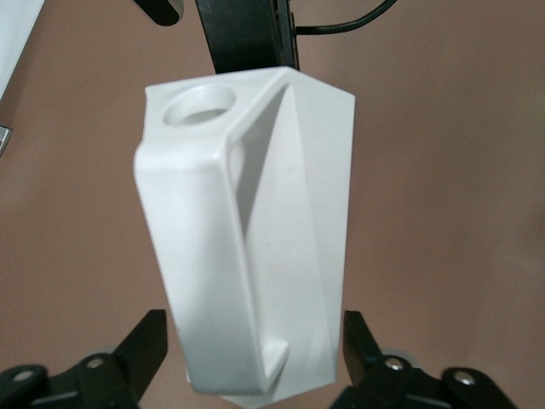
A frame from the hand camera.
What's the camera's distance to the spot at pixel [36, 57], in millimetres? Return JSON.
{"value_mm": 551}
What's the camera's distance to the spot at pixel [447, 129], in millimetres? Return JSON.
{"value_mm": 548}
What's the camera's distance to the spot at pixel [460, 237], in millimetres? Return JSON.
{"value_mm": 532}
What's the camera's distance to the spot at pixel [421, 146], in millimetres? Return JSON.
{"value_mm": 545}
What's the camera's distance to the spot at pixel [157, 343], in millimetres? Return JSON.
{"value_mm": 142}
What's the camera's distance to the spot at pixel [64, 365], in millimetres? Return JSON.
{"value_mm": 507}
